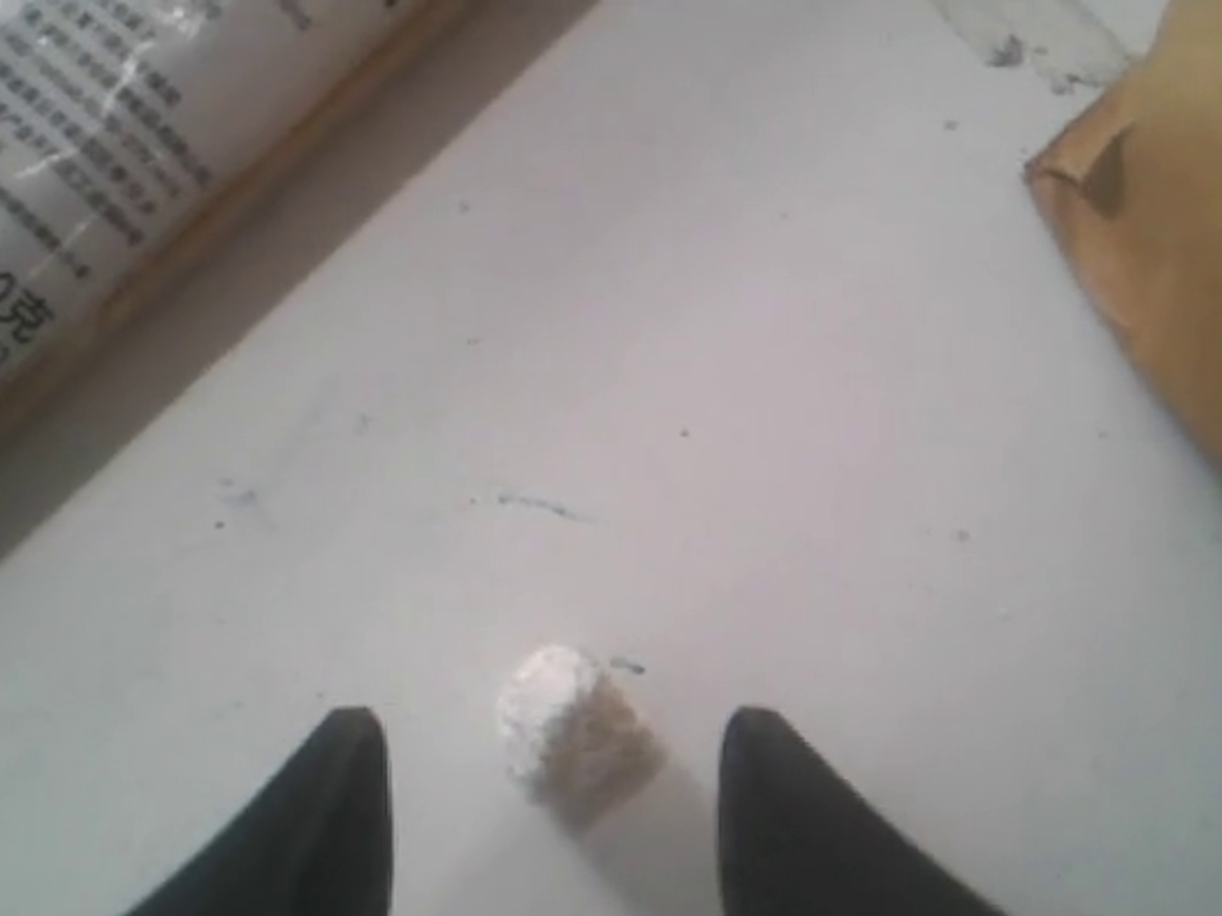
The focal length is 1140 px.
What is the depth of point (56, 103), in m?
0.158
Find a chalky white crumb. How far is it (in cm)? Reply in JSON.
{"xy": [578, 727], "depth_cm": 14.2}
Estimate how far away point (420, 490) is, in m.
0.166
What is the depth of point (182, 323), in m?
0.177
